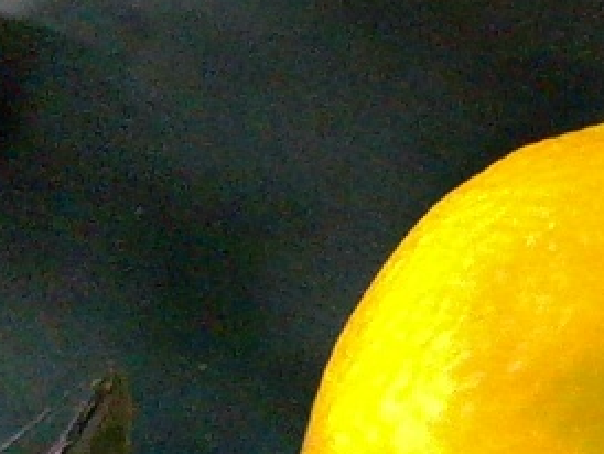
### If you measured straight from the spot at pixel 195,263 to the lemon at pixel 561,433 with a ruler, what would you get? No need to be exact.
Somewhere around 3 in.

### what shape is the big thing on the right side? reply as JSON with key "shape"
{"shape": "rounded"}

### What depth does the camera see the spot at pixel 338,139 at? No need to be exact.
5 in or so.

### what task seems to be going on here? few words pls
Unclear, maybe approaching a fruit

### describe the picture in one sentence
A grainy close-up of a bright yellow-orange, fruit-like rounded object at the lower right against a dark grey background, with a small dark pointed thing at the bottom left.

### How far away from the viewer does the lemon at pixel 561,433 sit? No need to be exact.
It's about 3 in away.

